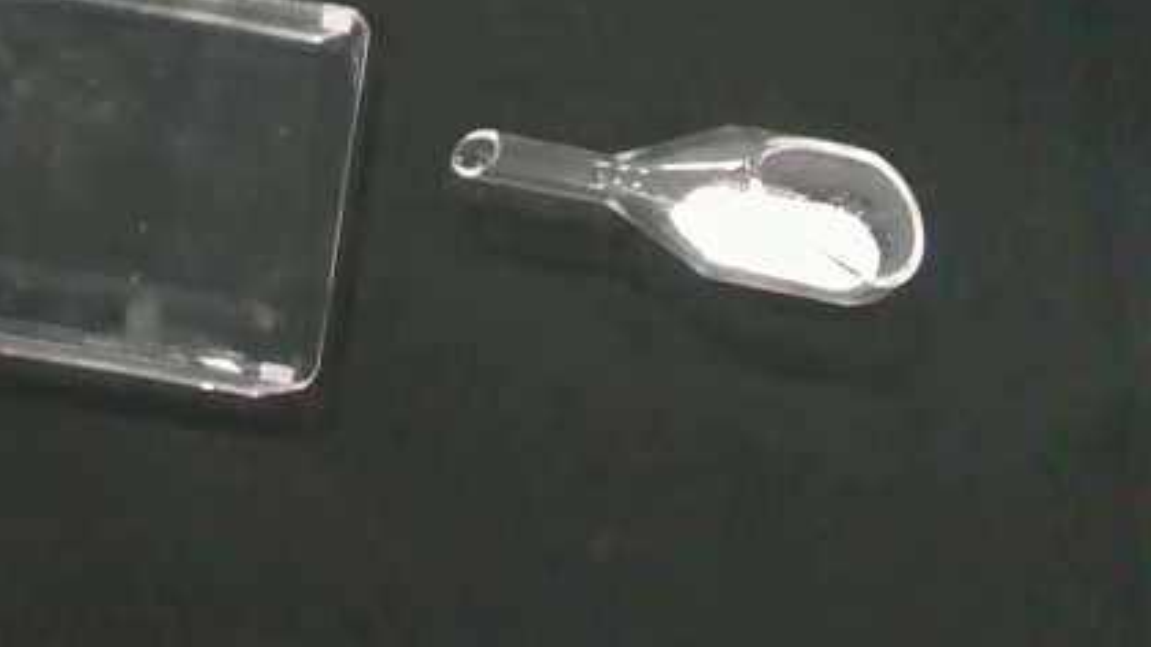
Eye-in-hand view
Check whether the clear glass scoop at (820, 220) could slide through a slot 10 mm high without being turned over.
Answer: no
